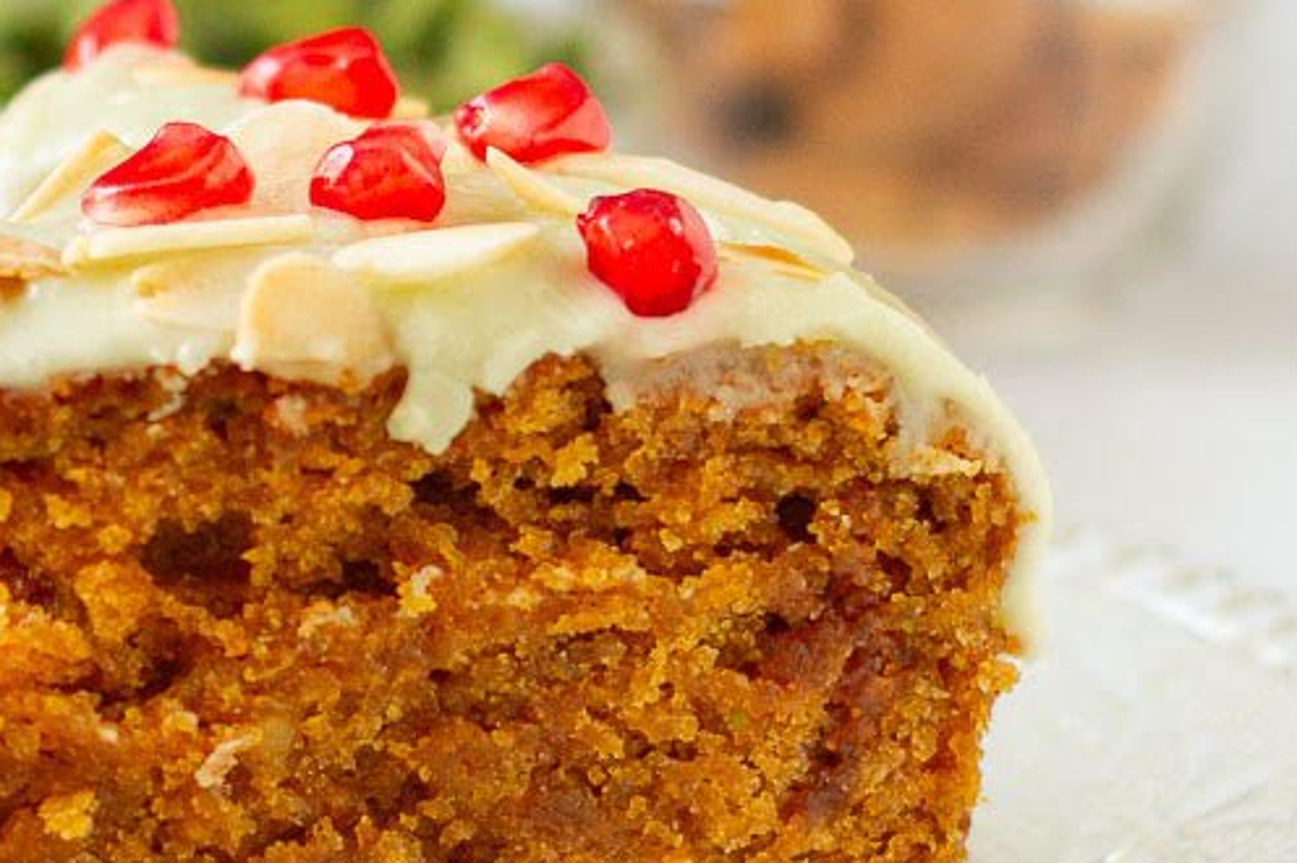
Prompt: Ranking the small glass bowl @ 937,92 and the almond flake on frosting @ 437,252 by distance from the camera, which comes out farther?
Response: The small glass bowl

